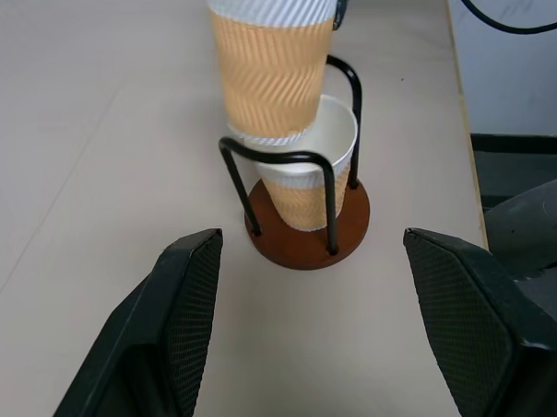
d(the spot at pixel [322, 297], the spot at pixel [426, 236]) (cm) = 18.0
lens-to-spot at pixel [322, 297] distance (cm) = 26.4
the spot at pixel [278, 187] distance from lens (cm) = 23.6
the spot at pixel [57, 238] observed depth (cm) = 32.4
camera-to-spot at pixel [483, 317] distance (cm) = 6.6
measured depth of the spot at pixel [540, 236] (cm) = 37.5
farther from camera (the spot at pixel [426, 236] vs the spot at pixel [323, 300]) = spot at pixel [323, 300]
